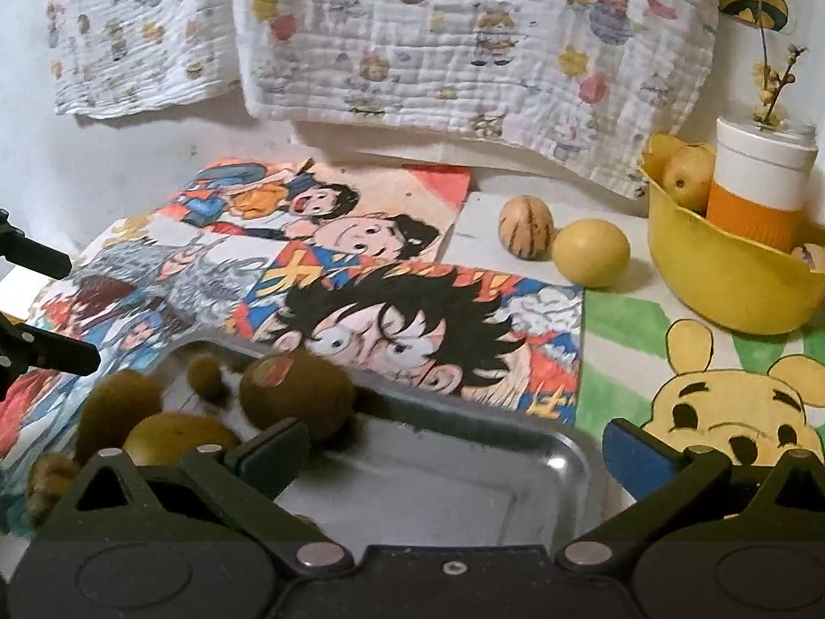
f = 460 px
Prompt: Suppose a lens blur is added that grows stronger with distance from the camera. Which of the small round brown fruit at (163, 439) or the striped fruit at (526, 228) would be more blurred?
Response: The striped fruit.

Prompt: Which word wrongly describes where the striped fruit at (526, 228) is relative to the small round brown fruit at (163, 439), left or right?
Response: Left.

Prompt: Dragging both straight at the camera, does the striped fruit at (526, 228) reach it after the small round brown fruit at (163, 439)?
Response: Yes.

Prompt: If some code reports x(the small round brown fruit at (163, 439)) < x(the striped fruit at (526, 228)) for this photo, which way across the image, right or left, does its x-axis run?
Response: Right.

